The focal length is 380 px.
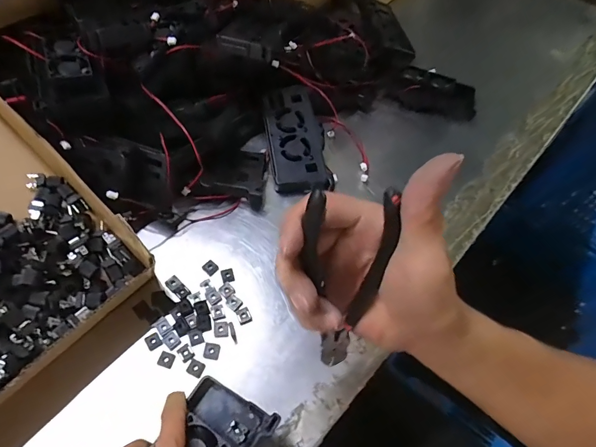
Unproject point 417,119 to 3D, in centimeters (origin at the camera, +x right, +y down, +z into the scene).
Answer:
(16.0, -14.0, 53.1)

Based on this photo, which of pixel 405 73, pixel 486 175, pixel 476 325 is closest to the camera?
pixel 476 325

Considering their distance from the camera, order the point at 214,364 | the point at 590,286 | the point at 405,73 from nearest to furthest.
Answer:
the point at 214,364 → the point at 405,73 → the point at 590,286

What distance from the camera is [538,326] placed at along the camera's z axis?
1.10 meters

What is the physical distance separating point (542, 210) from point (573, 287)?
23.4cm

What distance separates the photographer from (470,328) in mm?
238

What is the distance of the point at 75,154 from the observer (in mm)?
371

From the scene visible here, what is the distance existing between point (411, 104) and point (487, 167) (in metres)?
0.13

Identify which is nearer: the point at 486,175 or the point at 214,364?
the point at 214,364

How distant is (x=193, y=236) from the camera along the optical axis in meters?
0.41

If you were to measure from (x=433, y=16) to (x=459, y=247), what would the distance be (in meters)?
0.74

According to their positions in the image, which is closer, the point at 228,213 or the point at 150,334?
the point at 150,334

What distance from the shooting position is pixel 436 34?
93.8 centimetres

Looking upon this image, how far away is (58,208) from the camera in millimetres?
356

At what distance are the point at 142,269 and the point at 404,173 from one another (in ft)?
1.08

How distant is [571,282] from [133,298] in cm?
113.9

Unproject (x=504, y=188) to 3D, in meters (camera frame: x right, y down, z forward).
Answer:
(0.241, -0.041, 0.471)

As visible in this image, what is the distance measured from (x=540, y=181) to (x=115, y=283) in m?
1.06

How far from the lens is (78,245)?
33.7 centimetres

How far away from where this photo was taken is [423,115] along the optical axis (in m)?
0.54

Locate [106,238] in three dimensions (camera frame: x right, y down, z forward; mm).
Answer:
(-187, 15, 360)

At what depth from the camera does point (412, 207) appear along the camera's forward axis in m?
0.19

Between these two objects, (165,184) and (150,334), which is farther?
(165,184)
